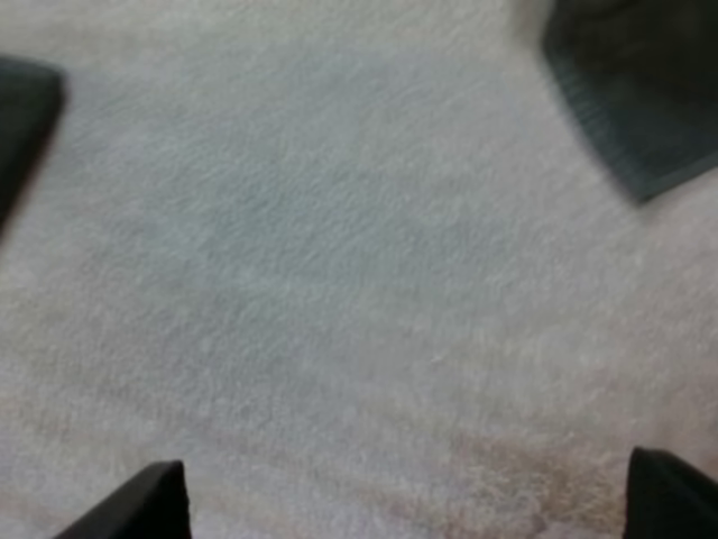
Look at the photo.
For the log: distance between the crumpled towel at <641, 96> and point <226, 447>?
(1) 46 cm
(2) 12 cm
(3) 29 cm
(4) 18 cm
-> (3)
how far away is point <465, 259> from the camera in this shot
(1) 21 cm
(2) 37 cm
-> (2)
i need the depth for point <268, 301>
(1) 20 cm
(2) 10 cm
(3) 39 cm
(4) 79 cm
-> (3)
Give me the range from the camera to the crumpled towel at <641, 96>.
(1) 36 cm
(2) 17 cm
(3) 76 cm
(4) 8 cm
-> (1)
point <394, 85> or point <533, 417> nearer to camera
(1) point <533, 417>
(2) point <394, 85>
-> (1)
